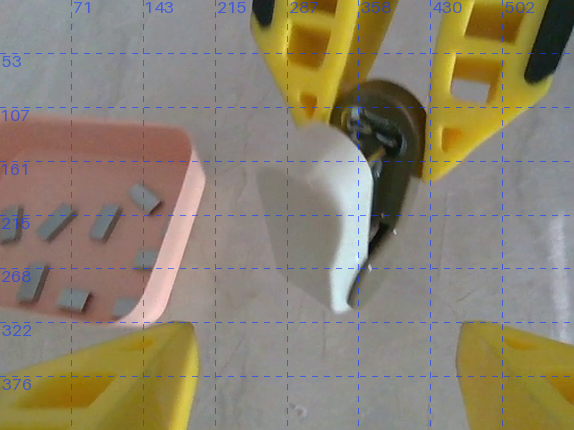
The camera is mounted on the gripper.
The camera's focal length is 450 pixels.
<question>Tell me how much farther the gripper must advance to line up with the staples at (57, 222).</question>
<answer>about 19.9 cm</answer>
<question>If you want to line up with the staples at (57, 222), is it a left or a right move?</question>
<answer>left</answer>
